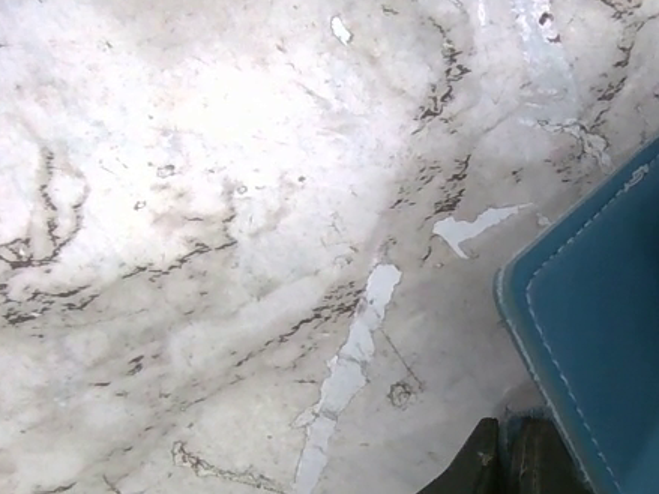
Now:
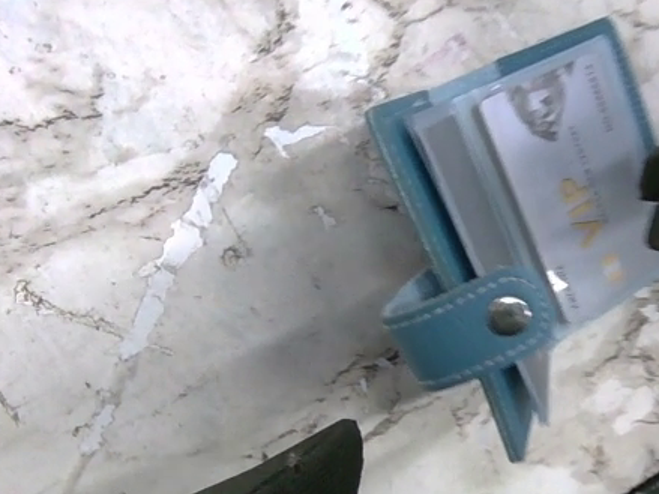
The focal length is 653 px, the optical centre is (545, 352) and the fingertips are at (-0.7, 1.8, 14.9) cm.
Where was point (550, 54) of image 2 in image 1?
out of view
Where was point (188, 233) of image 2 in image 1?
[347, 371]
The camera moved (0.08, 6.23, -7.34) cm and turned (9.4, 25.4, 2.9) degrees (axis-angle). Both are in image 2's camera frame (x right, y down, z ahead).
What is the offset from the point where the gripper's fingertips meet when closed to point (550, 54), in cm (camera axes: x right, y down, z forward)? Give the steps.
In image 1: out of view, so can't triangulate
Depth ≈ 23.4 cm
Right of the camera = (x - centre x) · depth / focal length = (550 - 545) · 23.4 / 653 = 0.2 cm
Down from the camera = (y - centre y) · depth / focal length = (54 - 352) · 23.4 / 653 = -10.7 cm
From the fingertips = (right, down, depth) - fingertips = (0.2, -10.7, 23.4) - (-0.7, 1.8, 14.9) = (0.9, -12.5, 8.5) cm
Between the fingers? no
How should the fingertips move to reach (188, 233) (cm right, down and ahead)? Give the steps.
In image 1: (347, 371)
Lens distortion: small
Corrected for the turn = (347, 371) rotated by (-9.4, -25.4, -2.9) degrees = (-55, 526)
Parallax in y = 526 - 233 = 293 px
Pixels from centre = 526 - 352 = 174 px
Depth = (focal length · move down - pixels from centre · move ahead) / parallax = (653 · 6.23 - 174 · (-7.34)) / 293 = (4068.19 - (-1277.16)) / 293 = 5345.35 / 293 = 18.2 cm
Right of the camera = (x - centre x) · depth / focal length = (188 - 545) · 18.2 / 653 = -10.0 cm
Down from the camera = (y - centre y) · depth / focal length = (233 - 352) · 18.2 / 653 = -3.3 cm
From the fingertips = (right, down, depth) - fingertips = (-10.0, -3.3, 18.2) - (-0.7, 1.8, 14.9) = (-9.3, -5.1, 3.3) cm
Between the fingers? no
